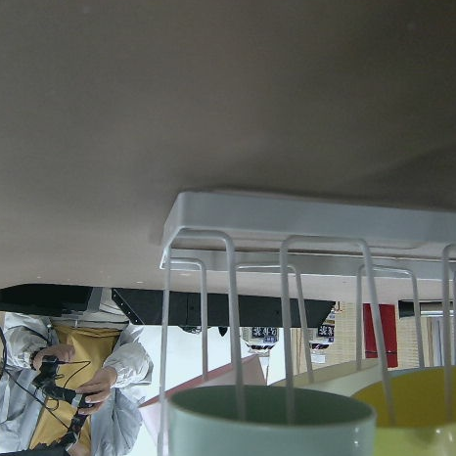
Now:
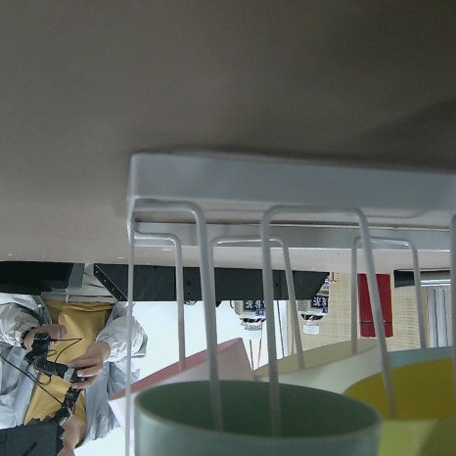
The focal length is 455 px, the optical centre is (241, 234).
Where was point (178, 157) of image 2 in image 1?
[216, 194]
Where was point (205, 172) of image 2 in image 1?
[237, 207]
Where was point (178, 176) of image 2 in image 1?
[216, 210]
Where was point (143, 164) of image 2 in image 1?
[188, 200]
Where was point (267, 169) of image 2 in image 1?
[288, 205]
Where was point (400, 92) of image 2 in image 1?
[395, 150]
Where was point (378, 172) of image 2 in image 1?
[380, 209]
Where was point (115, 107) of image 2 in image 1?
[177, 157]
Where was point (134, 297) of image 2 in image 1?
[149, 321]
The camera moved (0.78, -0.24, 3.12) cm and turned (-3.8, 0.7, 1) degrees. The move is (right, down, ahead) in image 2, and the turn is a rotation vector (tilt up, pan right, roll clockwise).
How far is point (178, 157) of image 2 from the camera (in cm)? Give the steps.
Same point in image 1: (216, 194)
Lens distortion: small
Corrected for the turn = (216, 194) rotated by (3.8, -0.7, -1) degrees = (209, 164)
Shift in x = 209 - 178 = 31 px
Pixels from centre = 209 - 241 = -32 px
Depth = (focal length * move right - pixels from centre * move ahead) / shift = (455 * 0.78 - (-32) * 3.12) / 31 = (354.9 - (-99.84)) / 31 = 454.74 / 31 = 14.7 cm
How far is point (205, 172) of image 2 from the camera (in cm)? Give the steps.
Same point in image 1: (237, 207)
Lens distortion: small
Corrected for the turn = (237, 207) rotated by (3.8, -0.7, -1) degrees = (231, 177)
Shift in x = 231 - 205 = 26 px
Pixels from centre = 231 - 241 = -10 px
Depth = (focal length * move right - pixels from centre * move ahead) / shift = (455 * 0.78 - (-10) * 3.12) / 26 = (354.9 - (-31.2)) / 26 = 386.1 / 26 = 14.9 cm
